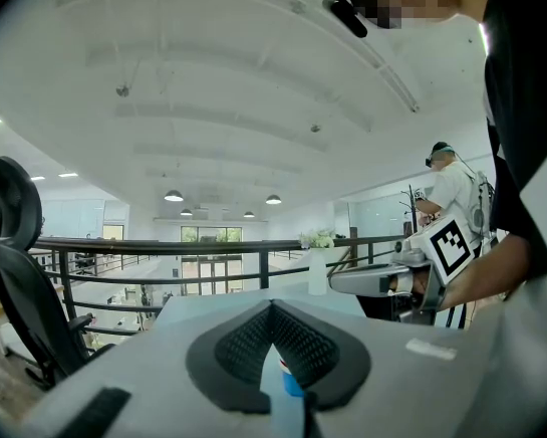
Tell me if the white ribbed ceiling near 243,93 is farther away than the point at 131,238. nope
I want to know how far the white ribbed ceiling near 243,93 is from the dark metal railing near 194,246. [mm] 2979 mm
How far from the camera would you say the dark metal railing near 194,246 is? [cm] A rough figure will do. 83 cm
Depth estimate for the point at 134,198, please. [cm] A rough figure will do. 411 cm
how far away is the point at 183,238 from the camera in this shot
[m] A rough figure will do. 5.68 m
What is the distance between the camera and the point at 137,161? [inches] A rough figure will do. 141 in
